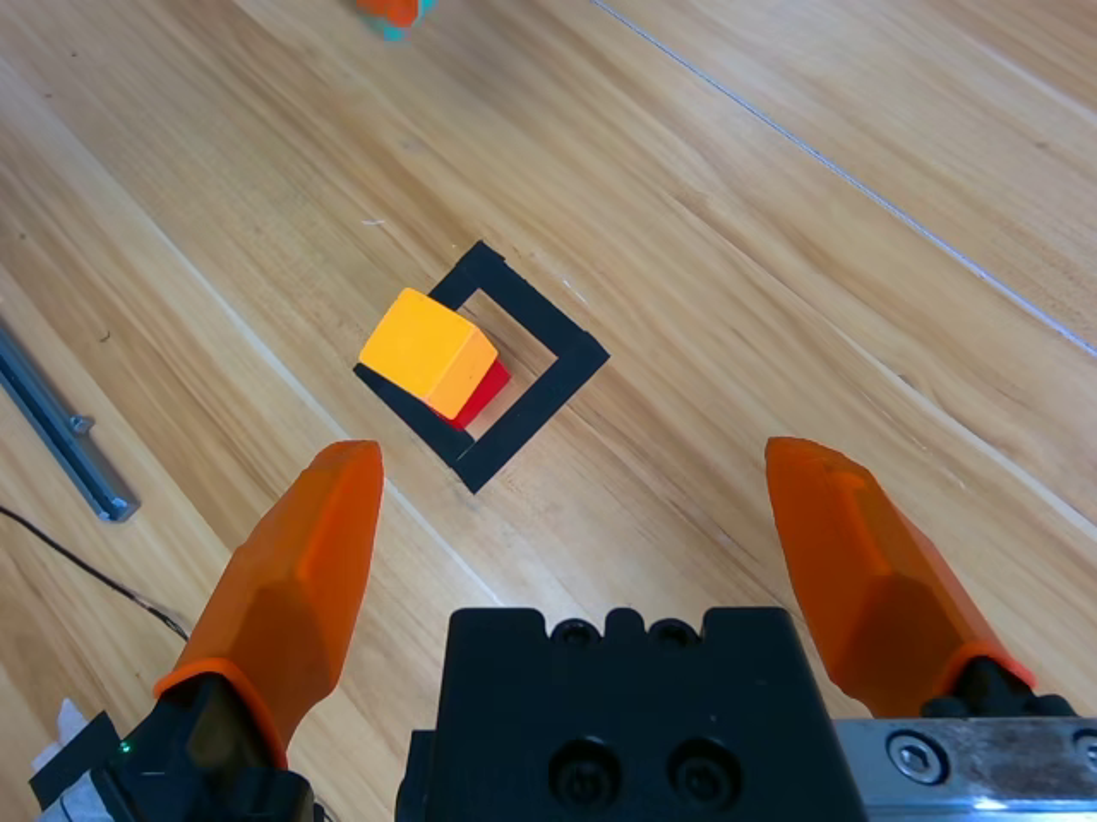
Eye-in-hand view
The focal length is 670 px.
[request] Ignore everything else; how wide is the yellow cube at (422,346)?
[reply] 2.0 inches
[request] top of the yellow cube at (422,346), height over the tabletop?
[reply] 3.2 inches
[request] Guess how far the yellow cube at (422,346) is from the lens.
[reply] 11.2 inches
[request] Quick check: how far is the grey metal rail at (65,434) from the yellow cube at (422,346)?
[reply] 9.8 inches
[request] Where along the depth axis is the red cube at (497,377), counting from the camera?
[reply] 13.7 inches
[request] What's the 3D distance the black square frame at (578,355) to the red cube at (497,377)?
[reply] 1.8 inches
